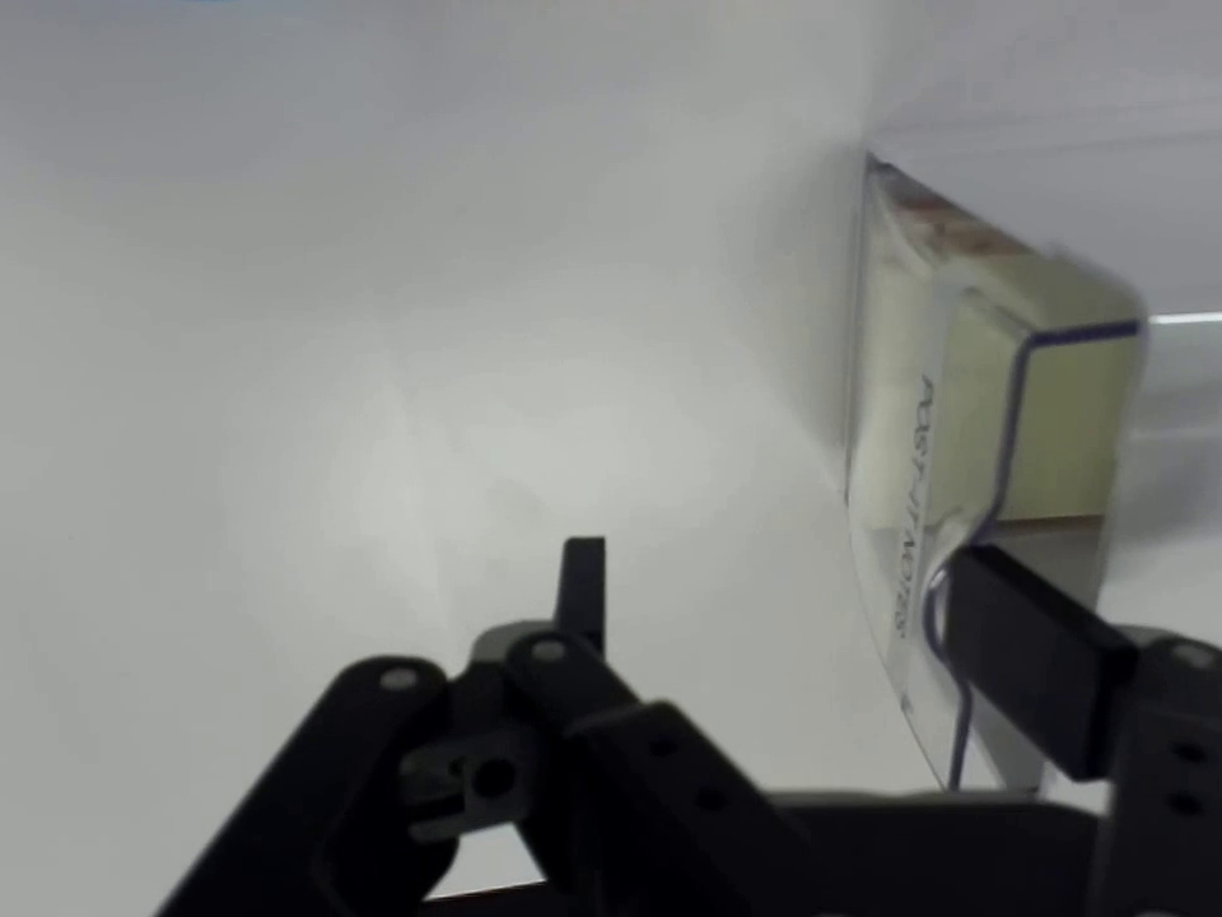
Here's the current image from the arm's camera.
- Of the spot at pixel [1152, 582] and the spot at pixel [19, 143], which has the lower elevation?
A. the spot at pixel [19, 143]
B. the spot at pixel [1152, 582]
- A
